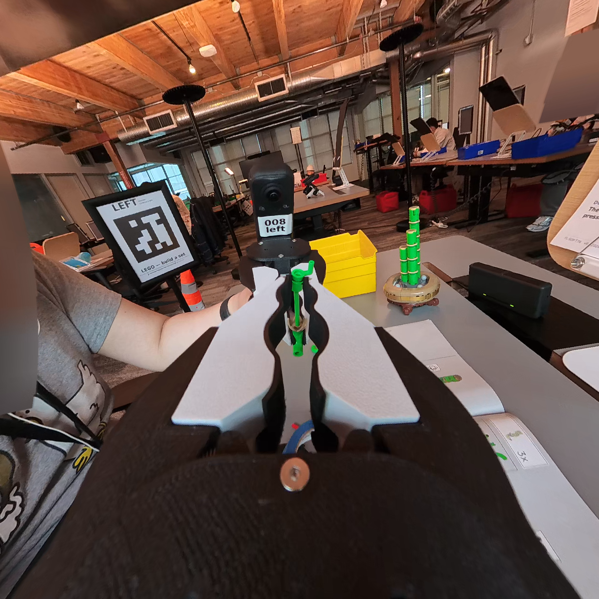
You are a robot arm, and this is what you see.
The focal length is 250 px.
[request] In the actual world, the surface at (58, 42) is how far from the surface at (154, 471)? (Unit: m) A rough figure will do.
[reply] 4.03 m.
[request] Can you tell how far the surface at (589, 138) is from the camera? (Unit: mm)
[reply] 1644 mm.
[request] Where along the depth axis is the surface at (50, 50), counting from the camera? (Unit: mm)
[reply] 2402 mm.
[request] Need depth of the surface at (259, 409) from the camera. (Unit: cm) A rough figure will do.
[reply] 7 cm.
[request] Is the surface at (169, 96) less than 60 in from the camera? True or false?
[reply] False.
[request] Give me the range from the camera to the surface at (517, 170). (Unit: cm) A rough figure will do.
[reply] 184 cm.
